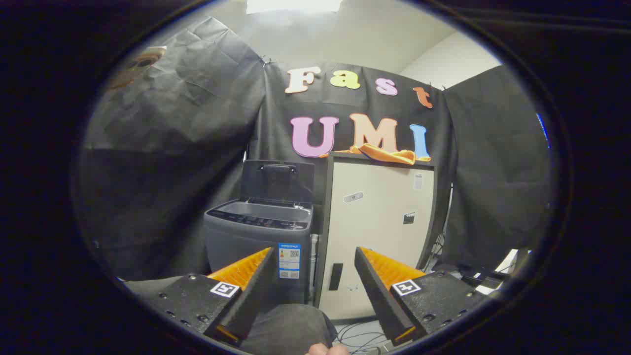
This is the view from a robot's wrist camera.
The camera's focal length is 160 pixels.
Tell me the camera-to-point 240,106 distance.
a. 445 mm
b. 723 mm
b
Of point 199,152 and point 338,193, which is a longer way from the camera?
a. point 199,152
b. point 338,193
a
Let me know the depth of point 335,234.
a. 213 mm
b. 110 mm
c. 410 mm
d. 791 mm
c
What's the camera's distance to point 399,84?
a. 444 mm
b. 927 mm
b
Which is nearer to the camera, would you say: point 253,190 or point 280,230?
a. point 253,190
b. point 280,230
b
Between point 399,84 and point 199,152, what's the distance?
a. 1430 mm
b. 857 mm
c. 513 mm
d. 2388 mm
a
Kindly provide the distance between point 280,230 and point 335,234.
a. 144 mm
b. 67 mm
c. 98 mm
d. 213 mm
a
